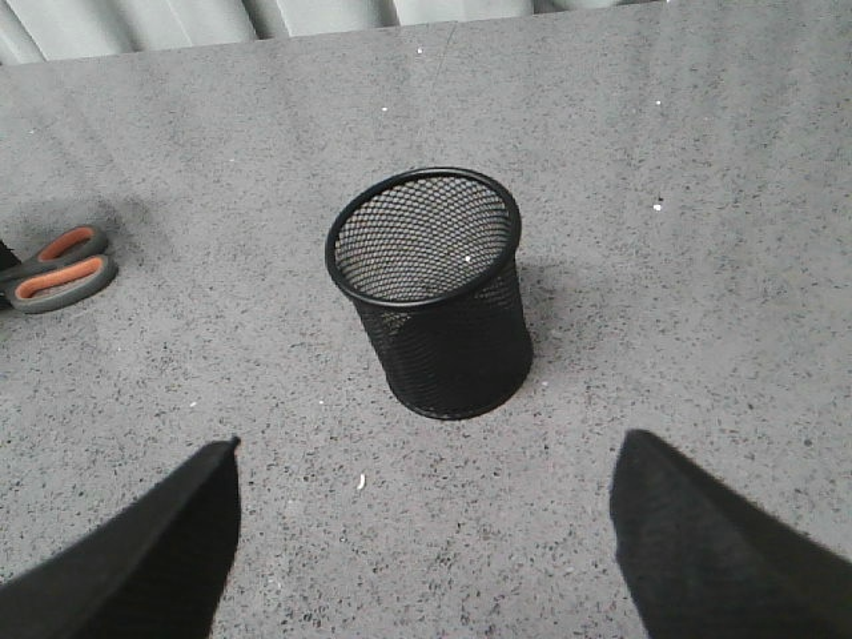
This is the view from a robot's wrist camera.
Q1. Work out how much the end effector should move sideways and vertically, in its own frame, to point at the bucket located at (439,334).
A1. 0.5 centimetres to the right, then 4.0 centimetres down

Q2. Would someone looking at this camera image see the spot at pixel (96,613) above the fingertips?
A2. no

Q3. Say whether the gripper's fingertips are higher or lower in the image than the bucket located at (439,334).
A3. lower

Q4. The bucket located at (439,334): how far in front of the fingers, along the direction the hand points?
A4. roughly 16.2 centimetres

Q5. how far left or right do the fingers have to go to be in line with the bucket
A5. 0.5 centimetres to the right

